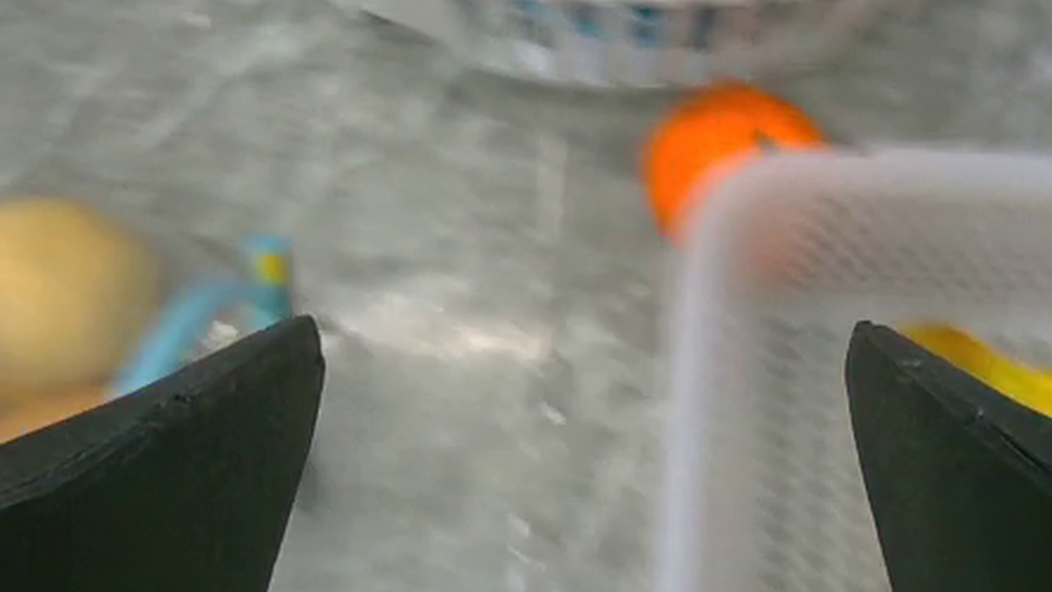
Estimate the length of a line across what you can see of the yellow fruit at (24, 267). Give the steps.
Actual size ≈ 7.3 cm
Opposite edges: (14, 200), (45, 391)
Size in pixels = √((45 − 14)² + (391 − 200)²) = 193 px
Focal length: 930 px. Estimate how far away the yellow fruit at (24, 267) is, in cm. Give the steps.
Distance from the camera = focal length × actual size ÷ size in pixels = 930 × 7.3 ÷ 193 = 35.2 cm
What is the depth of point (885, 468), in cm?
13.1
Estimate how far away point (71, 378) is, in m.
0.35
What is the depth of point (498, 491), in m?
0.40
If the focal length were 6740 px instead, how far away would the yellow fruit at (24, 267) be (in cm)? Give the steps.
Distance from the camera = focal length × actual size ÷ size in pixels = 6740 × 7.3 ÷ 193 = 254.9 cm
